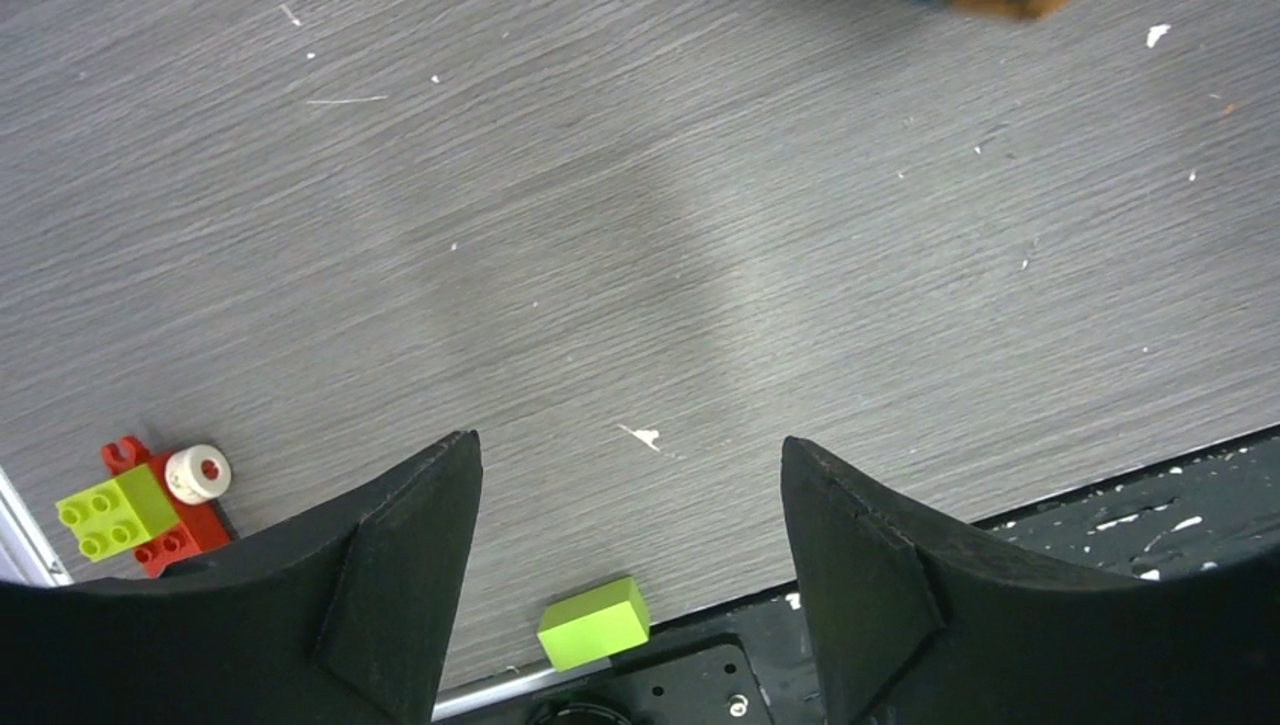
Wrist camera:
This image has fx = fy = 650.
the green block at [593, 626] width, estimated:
3 centimetres
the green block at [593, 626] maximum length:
5 centimetres
